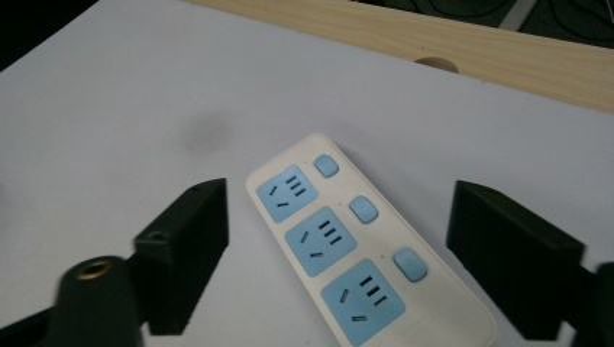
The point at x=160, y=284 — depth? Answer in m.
0.068 m.
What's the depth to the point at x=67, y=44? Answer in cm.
48.0 cm.
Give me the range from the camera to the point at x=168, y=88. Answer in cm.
35.5 cm.
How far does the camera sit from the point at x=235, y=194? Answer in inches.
10.1 in.
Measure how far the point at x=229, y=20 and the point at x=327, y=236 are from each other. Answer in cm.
33.4 cm.
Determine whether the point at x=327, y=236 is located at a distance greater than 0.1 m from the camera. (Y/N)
Y.
